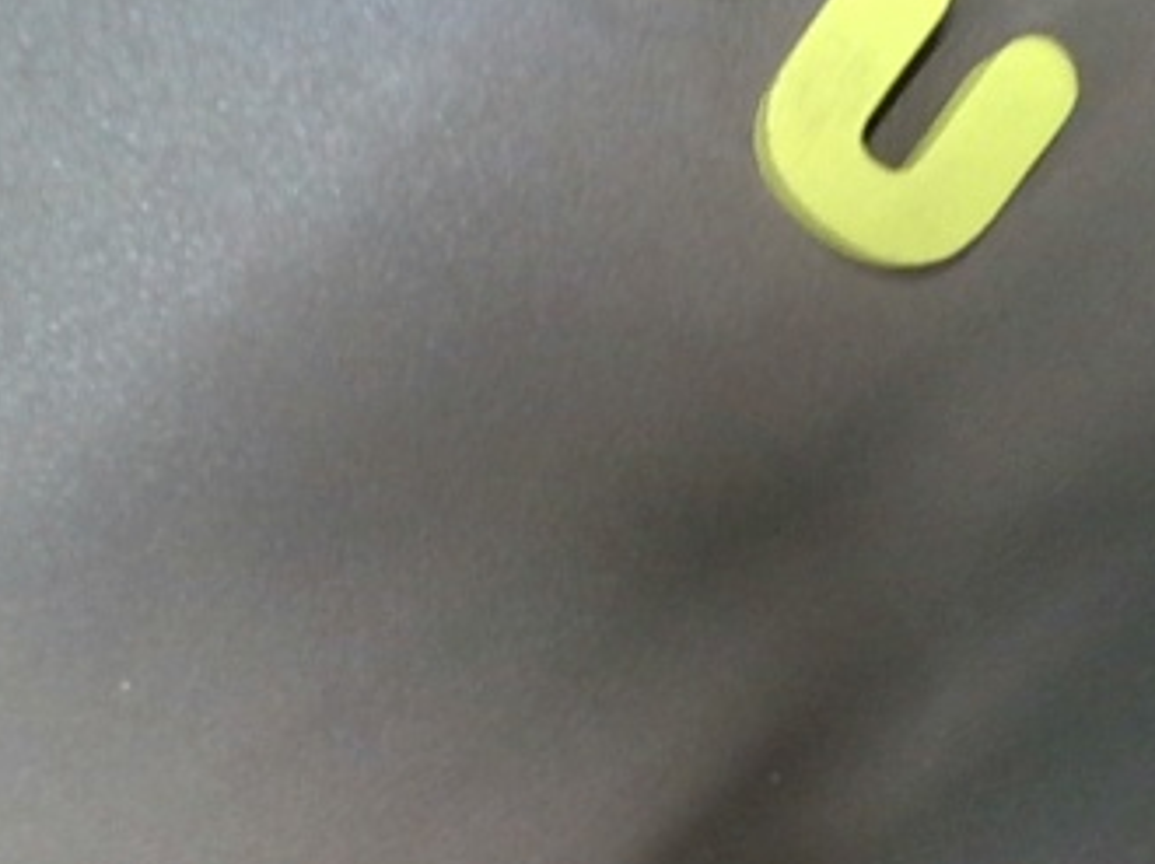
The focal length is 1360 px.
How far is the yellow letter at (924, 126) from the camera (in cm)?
11.9
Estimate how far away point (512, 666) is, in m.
0.134
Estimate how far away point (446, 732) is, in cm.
13.5
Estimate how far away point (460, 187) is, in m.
0.124
